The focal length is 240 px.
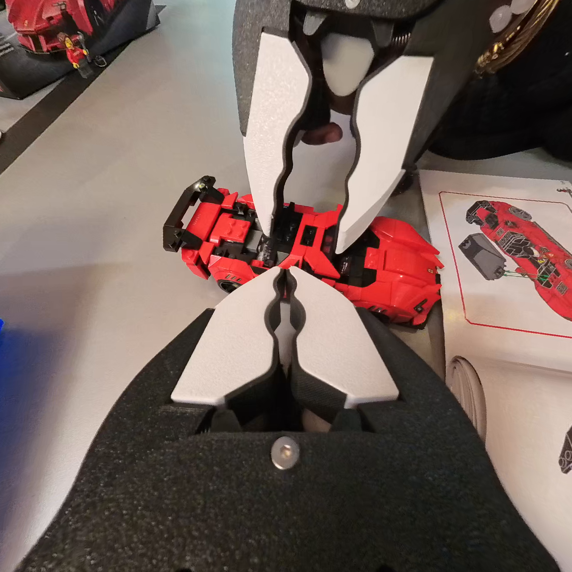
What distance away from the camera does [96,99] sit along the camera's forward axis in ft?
1.009

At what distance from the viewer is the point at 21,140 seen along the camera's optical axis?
273mm

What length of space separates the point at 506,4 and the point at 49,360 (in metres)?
0.350

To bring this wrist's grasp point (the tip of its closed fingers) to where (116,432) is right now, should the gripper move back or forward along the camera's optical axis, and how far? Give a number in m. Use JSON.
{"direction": "back", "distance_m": 0.087}

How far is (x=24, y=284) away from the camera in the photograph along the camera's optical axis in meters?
0.185

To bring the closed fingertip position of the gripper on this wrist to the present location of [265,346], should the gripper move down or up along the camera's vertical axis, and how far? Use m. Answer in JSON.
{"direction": "down", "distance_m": 0.029}

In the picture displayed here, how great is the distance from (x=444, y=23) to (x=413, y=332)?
14.7cm

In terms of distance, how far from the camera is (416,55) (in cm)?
9.7

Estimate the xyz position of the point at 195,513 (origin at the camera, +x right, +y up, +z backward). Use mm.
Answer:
(-16, -40, -42)

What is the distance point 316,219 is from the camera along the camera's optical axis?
0.158 metres

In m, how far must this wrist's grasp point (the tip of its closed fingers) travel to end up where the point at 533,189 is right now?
0.236

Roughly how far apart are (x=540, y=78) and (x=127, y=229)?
0.347 m

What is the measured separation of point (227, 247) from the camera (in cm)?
16.0

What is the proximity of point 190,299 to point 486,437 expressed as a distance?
183 mm

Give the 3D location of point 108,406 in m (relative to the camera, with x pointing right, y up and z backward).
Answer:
(-0.107, -0.072, -0.144)

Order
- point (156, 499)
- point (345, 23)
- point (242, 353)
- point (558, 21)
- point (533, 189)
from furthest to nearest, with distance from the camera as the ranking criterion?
point (533, 189) → point (558, 21) → point (345, 23) → point (242, 353) → point (156, 499)

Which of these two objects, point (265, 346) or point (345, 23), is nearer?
point (265, 346)

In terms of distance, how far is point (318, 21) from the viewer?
9.8cm

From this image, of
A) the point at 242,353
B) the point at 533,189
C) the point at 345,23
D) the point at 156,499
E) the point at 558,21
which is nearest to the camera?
the point at 156,499

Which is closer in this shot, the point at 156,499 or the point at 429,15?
the point at 156,499

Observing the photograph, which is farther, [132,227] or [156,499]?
[132,227]

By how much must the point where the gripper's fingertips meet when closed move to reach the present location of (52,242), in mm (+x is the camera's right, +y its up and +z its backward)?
(-197, 28, -59)

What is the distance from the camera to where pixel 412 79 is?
0.326ft

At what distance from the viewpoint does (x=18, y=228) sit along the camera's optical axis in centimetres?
21.2

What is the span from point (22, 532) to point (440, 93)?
0.281 metres

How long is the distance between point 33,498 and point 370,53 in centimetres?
27.9

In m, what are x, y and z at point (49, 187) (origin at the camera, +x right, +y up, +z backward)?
(-0.232, 0.097, -0.235)
